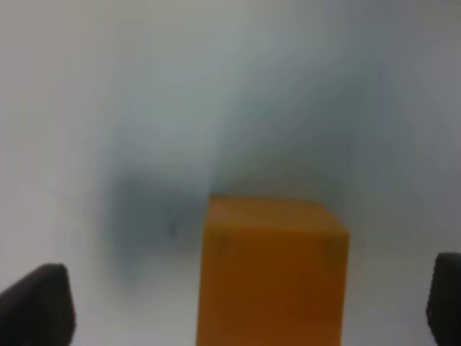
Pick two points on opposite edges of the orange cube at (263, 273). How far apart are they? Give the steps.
Actual span: about 3.7 cm
Endpoints: (202, 270), (345, 279)
Apparent span = sqrt((345 - 202)^2 + (279 - 270)^2) = 143 px
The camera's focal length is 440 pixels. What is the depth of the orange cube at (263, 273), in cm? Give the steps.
Distance from the camera = focal length * actual span / apparent span = 440 * 3.7 / 143 = 11.4 cm
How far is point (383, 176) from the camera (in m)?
0.160
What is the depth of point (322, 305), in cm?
11.5
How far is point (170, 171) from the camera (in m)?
0.156
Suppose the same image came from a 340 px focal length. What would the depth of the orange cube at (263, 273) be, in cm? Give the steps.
Distance from the camera = focal length * actual span / apparent span = 340 * 3.7 / 143 = 8.8 cm
